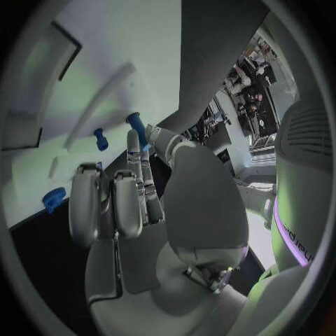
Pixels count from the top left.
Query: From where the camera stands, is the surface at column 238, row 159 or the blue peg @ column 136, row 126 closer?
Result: Looks like the blue peg @ column 136, row 126.
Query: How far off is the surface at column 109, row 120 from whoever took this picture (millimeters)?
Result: Approximately 97 millimeters.
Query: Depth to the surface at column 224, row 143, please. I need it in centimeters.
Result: Looks like 128.7 centimeters.
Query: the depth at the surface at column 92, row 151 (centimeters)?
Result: 12.4 centimeters, roughly.
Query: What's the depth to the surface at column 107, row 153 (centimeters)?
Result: 17.2 centimeters.
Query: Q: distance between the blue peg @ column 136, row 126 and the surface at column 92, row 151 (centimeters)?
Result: 8.3 centimeters or so.
